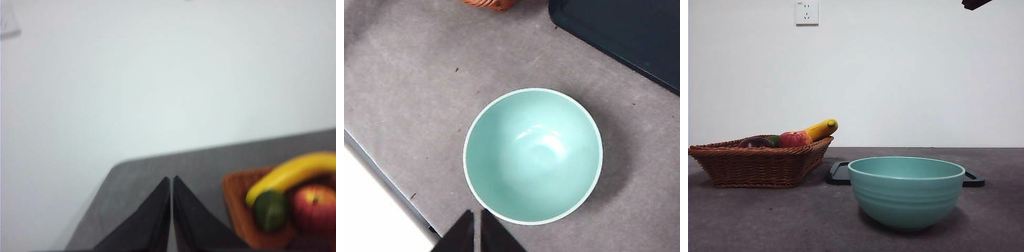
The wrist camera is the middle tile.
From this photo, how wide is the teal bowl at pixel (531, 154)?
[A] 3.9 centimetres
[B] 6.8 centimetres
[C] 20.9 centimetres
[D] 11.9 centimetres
[D]
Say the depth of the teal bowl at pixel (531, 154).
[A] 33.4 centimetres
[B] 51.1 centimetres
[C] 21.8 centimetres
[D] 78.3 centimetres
[A]
